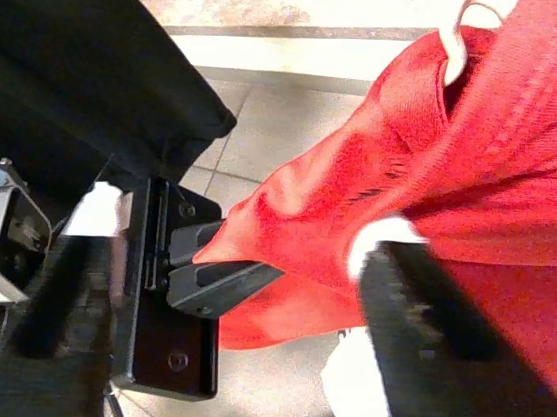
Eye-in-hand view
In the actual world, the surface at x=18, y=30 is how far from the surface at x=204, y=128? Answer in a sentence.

The estimated distance from the surface at x=204, y=128 to the surface at x=18, y=30 is 0.242 metres.

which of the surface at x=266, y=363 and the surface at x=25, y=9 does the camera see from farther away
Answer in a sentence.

Checking the surface at x=266, y=363 against the surface at x=25, y=9, the farther from the camera turns out to be the surface at x=266, y=363.

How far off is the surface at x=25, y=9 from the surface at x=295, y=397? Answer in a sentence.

A string stretched from the surface at x=295, y=397 to the surface at x=25, y=9 would measure 0.843 metres.

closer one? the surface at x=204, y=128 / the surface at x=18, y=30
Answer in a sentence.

In the depth comparison of the surface at x=204, y=128 and the surface at x=18, y=30, the closer one is the surface at x=18, y=30.

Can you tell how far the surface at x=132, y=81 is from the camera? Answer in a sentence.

From where the picture was taken, the surface at x=132, y=81 is about 0.511 metres away.

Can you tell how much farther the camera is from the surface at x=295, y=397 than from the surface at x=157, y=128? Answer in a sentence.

The range offset of the surface at x=295, y=397 beyond the surface at x=157, y=128 is 0.446 metres.

